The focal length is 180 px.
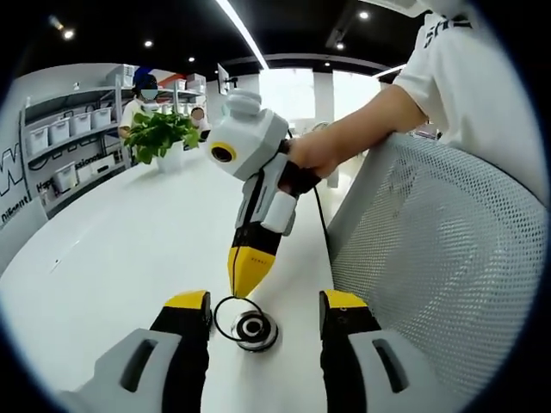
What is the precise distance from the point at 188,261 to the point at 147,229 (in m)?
0.16

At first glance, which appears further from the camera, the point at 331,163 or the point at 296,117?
the point at 296,117

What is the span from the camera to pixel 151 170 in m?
0.79

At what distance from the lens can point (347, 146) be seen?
214mm

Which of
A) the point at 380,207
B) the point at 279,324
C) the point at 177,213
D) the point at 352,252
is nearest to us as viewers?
the point at 279,324

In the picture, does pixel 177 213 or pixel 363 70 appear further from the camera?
pixel 363 70

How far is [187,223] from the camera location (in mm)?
336

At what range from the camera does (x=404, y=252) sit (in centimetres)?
15.1

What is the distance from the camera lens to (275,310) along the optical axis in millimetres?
176

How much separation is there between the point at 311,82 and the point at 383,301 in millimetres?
6082

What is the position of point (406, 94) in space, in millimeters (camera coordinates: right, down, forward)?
(197, -169, 170)

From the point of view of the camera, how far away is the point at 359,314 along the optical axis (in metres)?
0.07

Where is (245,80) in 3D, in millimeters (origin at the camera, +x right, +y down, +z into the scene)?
(-816, -4078, 4659)

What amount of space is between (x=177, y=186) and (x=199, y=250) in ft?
1.17

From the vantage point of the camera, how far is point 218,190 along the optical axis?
47.5 centimetres

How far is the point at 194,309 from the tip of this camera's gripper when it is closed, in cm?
5.7

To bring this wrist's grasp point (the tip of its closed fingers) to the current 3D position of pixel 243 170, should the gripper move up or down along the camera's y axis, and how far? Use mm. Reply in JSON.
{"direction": "up", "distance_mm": 100}

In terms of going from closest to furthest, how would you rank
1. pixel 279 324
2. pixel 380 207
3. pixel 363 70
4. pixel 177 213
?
pixel 279 324
pixel 380 207
pixel 177 213
pixel 363 70

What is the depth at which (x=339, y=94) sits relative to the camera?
461.8 centimetres

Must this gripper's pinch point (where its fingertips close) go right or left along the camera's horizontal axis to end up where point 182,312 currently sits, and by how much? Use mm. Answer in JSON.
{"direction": "left", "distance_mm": 49}

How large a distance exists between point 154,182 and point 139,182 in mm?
112

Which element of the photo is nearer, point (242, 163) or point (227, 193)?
point (242, 163)

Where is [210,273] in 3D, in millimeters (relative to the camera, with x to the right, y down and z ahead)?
(-82, 85, 225)

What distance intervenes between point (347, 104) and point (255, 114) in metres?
6.10

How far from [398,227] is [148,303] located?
31.5cm

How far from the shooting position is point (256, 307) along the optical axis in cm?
17.4

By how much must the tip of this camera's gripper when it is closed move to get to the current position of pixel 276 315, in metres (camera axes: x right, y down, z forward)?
(0.002, 0.053, 0.054)
